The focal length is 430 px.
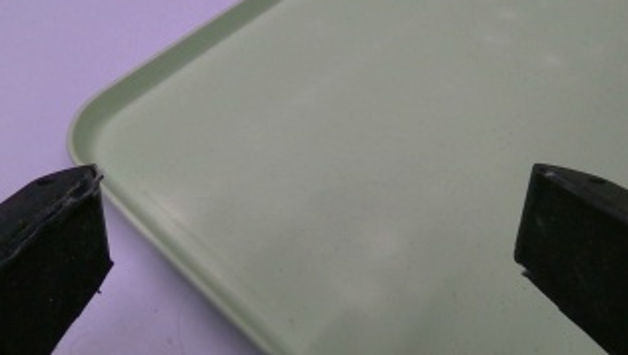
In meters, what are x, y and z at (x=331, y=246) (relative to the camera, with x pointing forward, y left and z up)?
(0.170, -0.007, -0.027)

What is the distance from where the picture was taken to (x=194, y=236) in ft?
0.56

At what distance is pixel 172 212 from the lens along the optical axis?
0.18 metres

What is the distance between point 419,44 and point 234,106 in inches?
4.26

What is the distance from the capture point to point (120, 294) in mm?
160

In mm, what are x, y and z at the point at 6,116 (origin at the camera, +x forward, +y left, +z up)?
(217, 164, 33)

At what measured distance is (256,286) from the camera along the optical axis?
160 millimetres

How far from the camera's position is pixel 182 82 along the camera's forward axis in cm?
22.6

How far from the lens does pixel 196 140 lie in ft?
0.66

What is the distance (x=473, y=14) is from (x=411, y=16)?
0.117 feet

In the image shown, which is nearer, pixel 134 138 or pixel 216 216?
pixel 216 216

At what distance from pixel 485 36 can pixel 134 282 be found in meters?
0.22

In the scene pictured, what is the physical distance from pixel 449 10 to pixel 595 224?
0.21m

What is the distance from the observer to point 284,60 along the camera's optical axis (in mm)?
236

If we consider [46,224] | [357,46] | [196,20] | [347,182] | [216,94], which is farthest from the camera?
[196,20]

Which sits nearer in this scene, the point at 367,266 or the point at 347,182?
the point at 367,266

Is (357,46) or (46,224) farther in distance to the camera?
(357,46)

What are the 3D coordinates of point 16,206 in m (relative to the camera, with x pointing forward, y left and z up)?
(0.071, 0.051, -0.005)

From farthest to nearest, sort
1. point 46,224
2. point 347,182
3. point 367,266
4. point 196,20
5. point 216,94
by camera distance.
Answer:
1. point 196,20
2. point 216,94
3. point 347,182
4. point 367,266
5. point 46,224

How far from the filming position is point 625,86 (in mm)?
222

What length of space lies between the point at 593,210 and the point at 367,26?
197mm

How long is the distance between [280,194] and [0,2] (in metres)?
0.26

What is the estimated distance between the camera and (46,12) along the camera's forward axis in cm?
27.5
